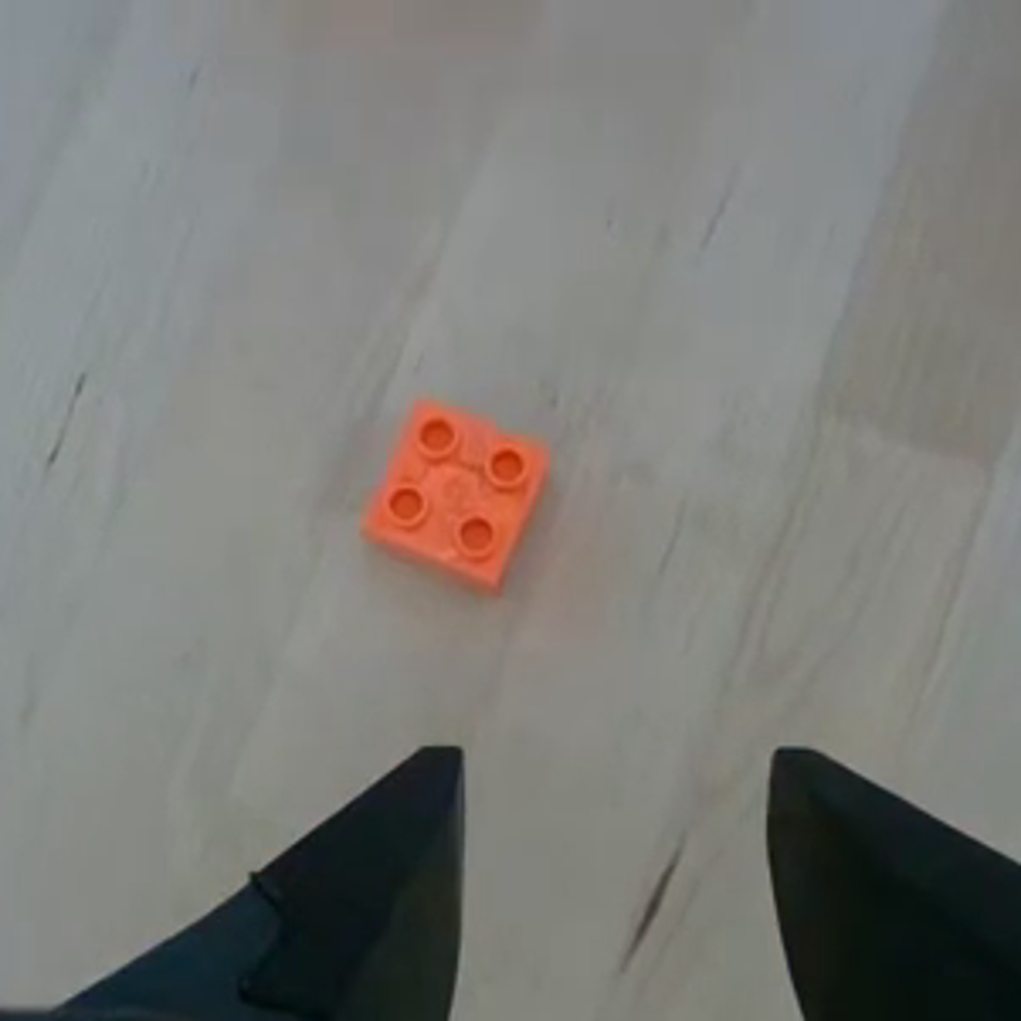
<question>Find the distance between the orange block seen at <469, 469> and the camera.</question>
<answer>Close to 235 mm.</answer>
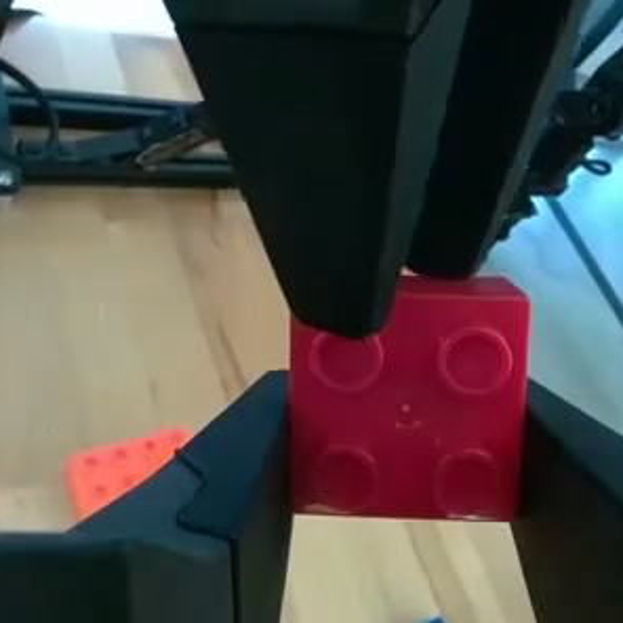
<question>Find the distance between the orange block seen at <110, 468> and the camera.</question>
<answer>Close to 367 mm.</answer>
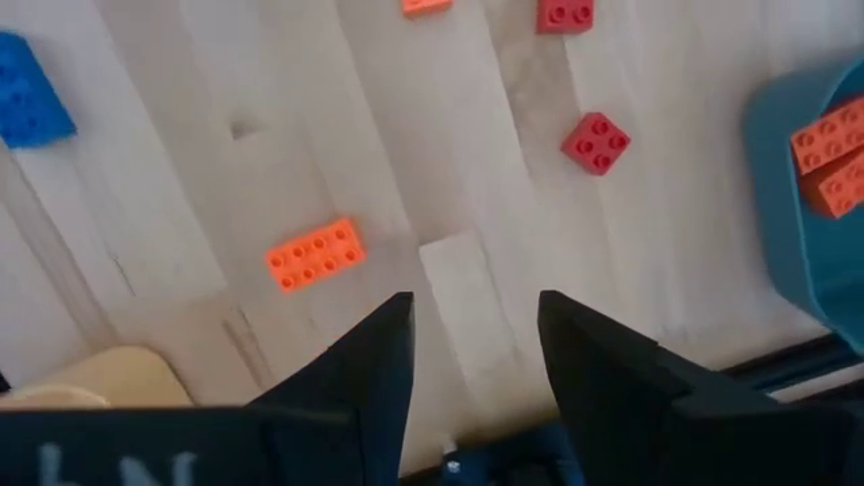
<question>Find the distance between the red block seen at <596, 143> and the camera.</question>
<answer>Close to 301 mm.</answer>
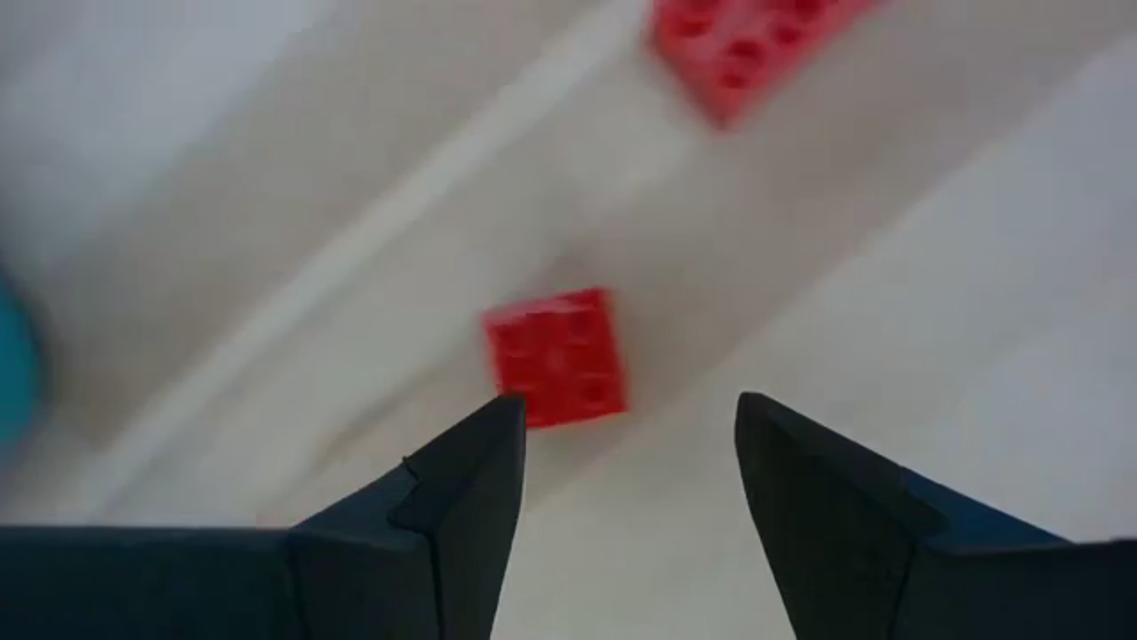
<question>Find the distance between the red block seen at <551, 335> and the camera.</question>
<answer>Close to 141 mm.</answer>
